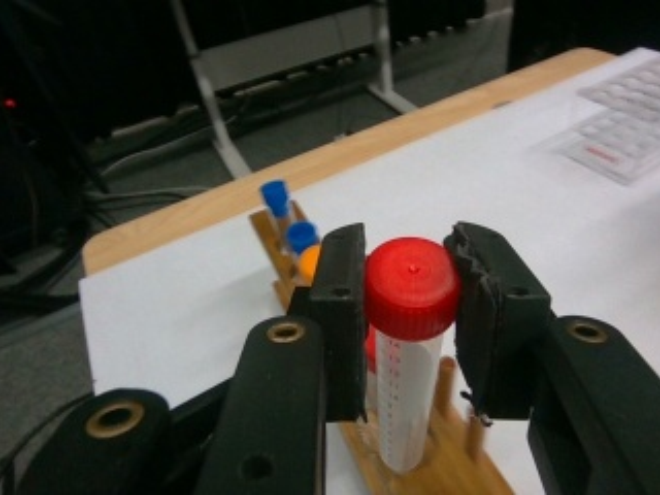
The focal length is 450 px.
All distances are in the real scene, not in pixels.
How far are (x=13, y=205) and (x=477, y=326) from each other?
4.993 feet

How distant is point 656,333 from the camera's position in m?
0.295

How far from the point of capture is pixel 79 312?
1313 millimetres

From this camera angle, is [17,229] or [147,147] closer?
[17,229]

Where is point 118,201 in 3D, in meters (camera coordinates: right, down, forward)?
(-0.770, -0.170, 1.707)

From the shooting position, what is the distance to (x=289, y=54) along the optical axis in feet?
5.790

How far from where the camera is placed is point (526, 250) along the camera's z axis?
37.3 cm

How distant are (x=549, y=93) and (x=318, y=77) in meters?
1.853

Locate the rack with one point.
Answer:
(450, 467)

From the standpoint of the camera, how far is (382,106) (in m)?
1.943

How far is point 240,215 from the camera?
0.469m

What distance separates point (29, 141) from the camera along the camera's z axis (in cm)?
142.1

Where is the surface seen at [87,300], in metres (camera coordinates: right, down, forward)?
(-0.212, 0.046, 0.412)

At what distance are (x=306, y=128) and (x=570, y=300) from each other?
65.80 inches

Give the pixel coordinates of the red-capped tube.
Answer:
(409, 310)

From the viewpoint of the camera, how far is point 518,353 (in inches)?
2.88

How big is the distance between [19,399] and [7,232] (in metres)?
0.484

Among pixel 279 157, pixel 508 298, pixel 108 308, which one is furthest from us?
pixel 279 157

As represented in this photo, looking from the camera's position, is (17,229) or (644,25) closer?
(644,25)
